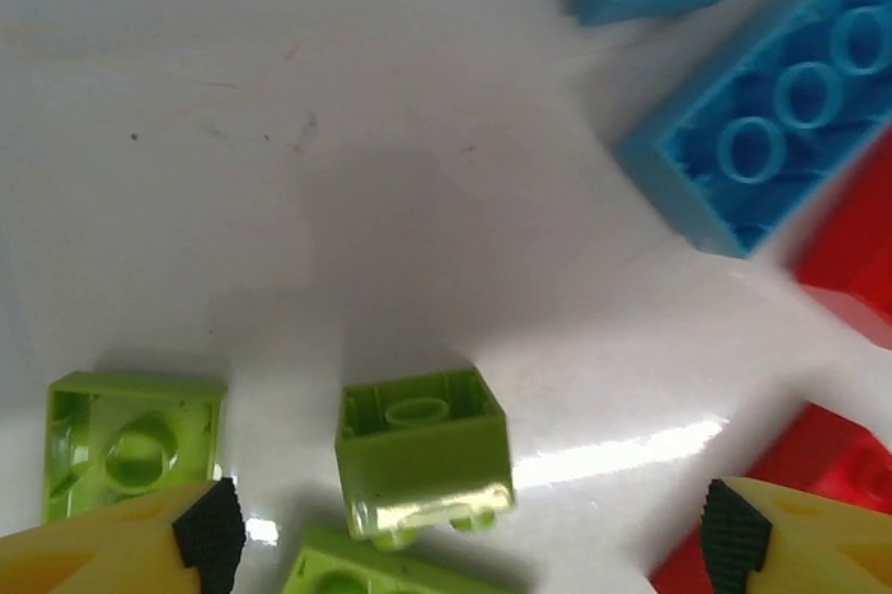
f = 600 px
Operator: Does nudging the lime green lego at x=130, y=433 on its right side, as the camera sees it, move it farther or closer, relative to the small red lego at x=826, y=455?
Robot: farther
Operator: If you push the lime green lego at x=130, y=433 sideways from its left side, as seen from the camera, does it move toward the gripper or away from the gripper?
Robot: toward the gripper
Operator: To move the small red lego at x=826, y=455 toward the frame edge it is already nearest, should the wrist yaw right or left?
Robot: left
